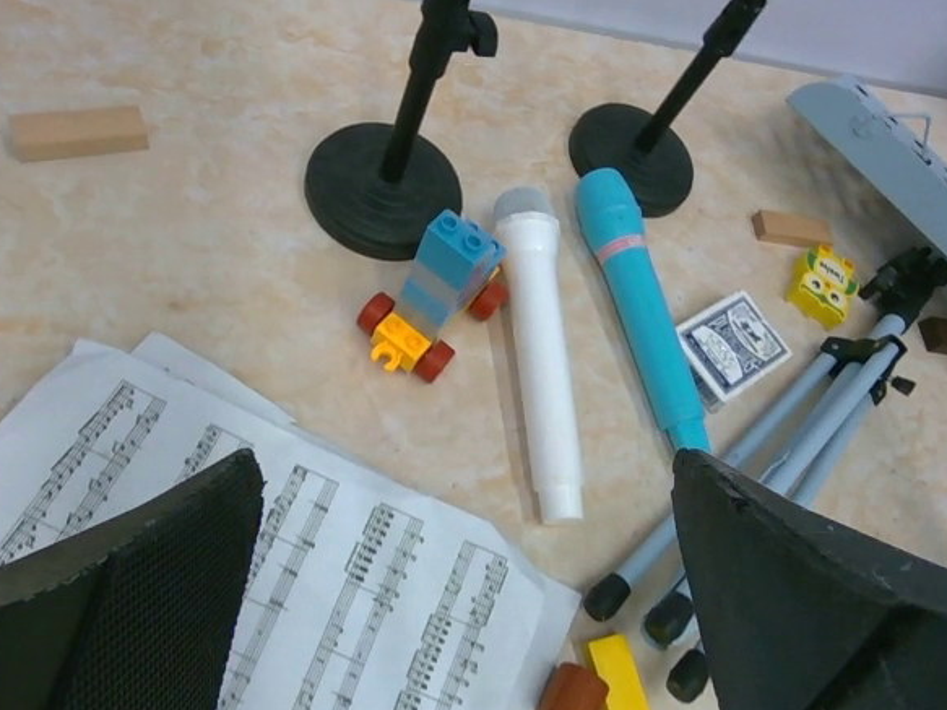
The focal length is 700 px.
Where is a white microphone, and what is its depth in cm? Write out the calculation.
Position in the image: (525, 220)
Edges: (520, 187), (571, 518)
Apparent span = sqrt((571 - 520)^2 + (518 - 187)^2) = 335 px
True span ≈ 22.7 cm
Depth = focal length * true span / apparent span = 700 * 22.7 / 335 = 47.4 cm
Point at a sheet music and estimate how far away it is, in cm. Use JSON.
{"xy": [397, 642], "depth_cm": 37.4}
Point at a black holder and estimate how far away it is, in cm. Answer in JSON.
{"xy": [382, 184], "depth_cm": 48.0}
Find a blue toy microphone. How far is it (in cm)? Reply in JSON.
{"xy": [606, 208], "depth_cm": 51.0}
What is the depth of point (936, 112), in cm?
80.7
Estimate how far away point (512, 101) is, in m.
0.588
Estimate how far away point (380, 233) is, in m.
0.468
